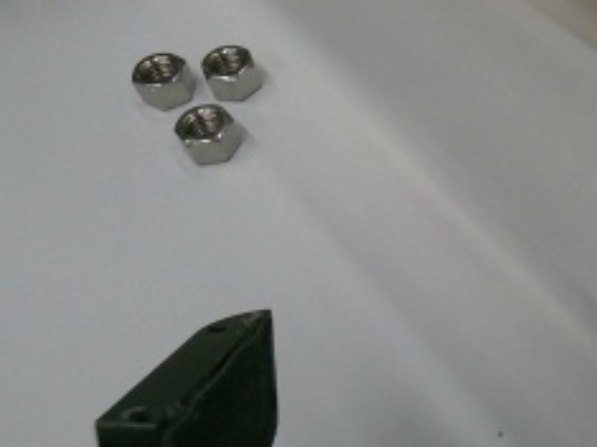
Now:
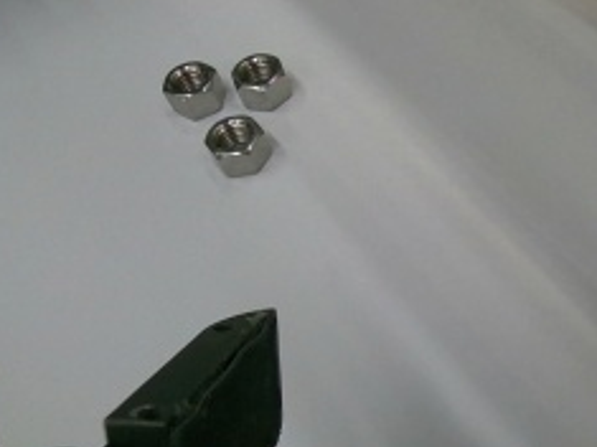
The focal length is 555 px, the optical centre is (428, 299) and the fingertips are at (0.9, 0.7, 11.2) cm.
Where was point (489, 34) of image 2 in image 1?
[455, 30]
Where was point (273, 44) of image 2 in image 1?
[243, 37]
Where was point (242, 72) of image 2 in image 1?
[212, 63]
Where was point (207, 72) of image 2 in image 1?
[176, 63]
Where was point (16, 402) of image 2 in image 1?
out of view
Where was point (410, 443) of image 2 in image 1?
[394, 445]
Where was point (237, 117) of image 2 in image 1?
[207, 106]
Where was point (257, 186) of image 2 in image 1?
[229, 175]
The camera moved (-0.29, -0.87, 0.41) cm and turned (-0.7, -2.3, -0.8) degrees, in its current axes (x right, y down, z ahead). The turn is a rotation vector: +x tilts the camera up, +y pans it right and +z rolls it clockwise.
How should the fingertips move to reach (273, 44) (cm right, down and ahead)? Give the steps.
Match in image 1: (243, 37)
Lens distortion: small, but the parallax is too slight for a reliable depth
Estimated depth ≈ 25.4 cm
Right of the camera ≈ -7.2 cm
Down from the camera ≈ -11.8 cm
From the fingertips = (right, down, depth) − fingertips = (-7.2, -11.8, 25.4) − (0.9, 0.7, 11.2) = (-8.1, -12.5, 14.2) cm
Between the fingers? no
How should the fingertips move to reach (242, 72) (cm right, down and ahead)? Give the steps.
Match in image 1: (212, 63)
Lens distortion: small, but the parallax is too slight for a reliable depth
Estimated depth ≈ 23.3 cm
Right of the camera = (x − centre x) × depth / focal length = (242 − 428) × 23.3 / 555 = -7.8 cm
Down from the camera = (y − centre y) × depth / focal length = (72 − 299) × 23.3 / 555 = -9.5 cm
From the fingertips = (right, down, depth) − fingertips = (-7.8, -9.5, 23.3) − (0.9, 0.7, 11.2) = (-8.7, -10.2, 12.1) cm
Between the fingers? no
